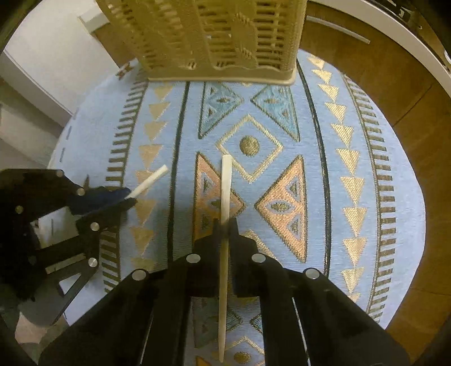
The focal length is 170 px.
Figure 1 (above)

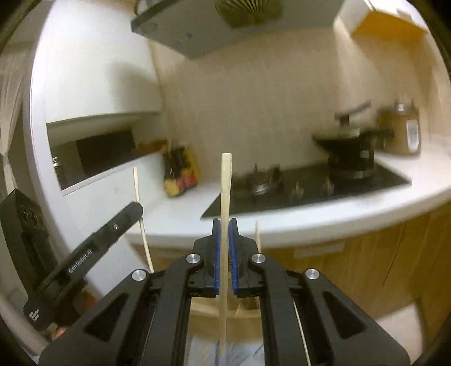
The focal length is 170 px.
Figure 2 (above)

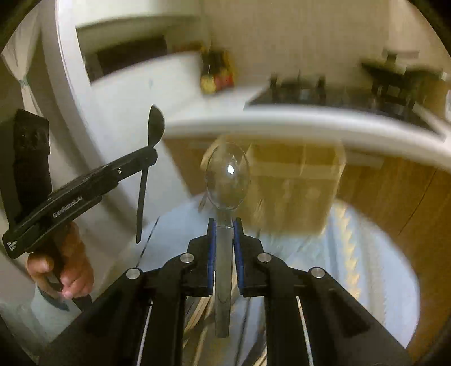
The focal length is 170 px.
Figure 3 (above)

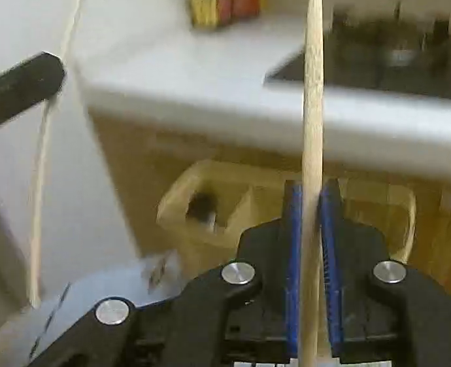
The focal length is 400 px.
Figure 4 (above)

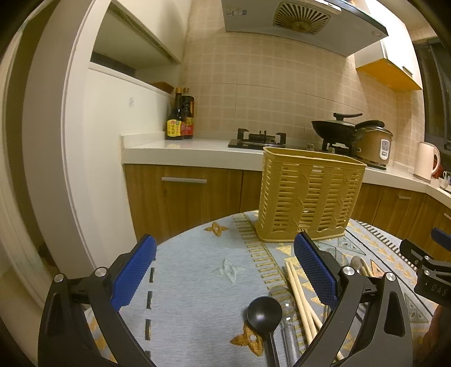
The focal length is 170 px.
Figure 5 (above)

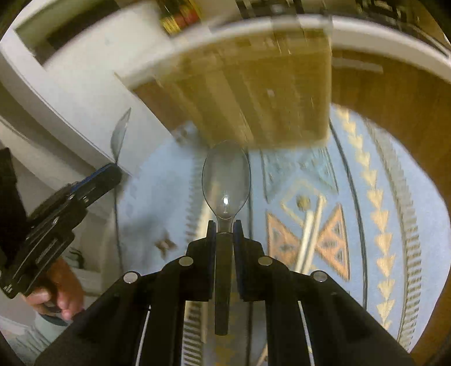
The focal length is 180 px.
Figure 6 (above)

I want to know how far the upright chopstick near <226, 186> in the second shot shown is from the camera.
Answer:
Relative to the camera, the upright chopstick near <226, 186> in the second shot shown sits at a depth of 0.136 meters.
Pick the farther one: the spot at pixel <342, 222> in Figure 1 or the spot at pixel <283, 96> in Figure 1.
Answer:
From the camera's viewpoint, the farther of the spot at pixel <342, 222> in Figure 1 and the spot at pixel <283, 96> in Figure 1 is the spot at pixel <283, 96> in Figure 1.
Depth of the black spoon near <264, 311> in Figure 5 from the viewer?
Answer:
From where the picture was taken, the black spoon near <264, 311> in Figure 5 is about 0.142 meters away.
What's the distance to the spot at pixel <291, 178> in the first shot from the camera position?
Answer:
The spot at pixel <291, 178> in the first shot is at a depth of 0.135 meters.
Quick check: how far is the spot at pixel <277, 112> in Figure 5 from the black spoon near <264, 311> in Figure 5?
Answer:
The distance of the spot at pixel <277, 112> in Figure 5 from the black spoon near <264, 311> in Figure 5 is about 1.046 meters.
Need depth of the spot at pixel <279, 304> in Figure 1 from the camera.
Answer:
The camera's distance to the spot at pixel <279, 304> in Figure 1 comes out to 0.052 meters.
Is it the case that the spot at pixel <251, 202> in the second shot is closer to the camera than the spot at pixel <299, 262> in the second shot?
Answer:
no
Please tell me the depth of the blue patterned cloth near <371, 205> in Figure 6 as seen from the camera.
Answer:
The z-distance from the camera to the blue patterned cloth near <371, 205> in Figure 6 is 0.158 meters.
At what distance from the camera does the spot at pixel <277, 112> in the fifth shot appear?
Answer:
The camera sees the spot at pixel <277, 112> in the fifth shot at a depth of 0.965 meters.
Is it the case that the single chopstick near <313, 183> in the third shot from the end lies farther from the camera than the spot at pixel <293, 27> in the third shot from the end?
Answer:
no
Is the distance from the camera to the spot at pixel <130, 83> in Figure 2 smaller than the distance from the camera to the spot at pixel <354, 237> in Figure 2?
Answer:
no
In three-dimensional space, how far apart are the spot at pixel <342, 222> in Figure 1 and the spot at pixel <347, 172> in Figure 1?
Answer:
The spot at pixel <342, 222> in Figure 1 and the spot at pixel <347, 172> in Figure 1 sit about 0.045 meters from each other.
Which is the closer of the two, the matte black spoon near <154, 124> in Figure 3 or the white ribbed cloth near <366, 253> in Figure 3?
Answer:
Of the matte black spoon near <154, 124> in Figure 3 and the white ribbed cloth near <366, 253> in Figure 3, the shallower in depth is the matte black spoon.
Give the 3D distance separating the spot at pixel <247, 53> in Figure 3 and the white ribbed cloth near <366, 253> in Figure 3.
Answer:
Straight-line distance, the spot at pixel <247, 53> in Figure 3 to the white ribbed cloth near <366, 253> in Figure 3: 1.018 meters.
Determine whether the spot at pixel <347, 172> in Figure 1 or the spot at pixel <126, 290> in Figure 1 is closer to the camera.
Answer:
Checking the spot at pixel <347, 172> in Figure 1 against the spot at pixel <126, 290> in Figure 1, the one with less depth is the spot at pixel <126, 290> in Figure 1.
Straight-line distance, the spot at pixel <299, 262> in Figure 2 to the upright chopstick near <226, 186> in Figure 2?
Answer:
distance from the spot at pixel <299, 262> in Figure 2 to the upright chopstick near <226, 186> in Figure 2 is roughly 0.406 meters
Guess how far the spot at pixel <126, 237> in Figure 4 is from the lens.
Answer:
From the lens, the spot at pixel <126, 237> in Figure 4 is about 0.916 meters away.
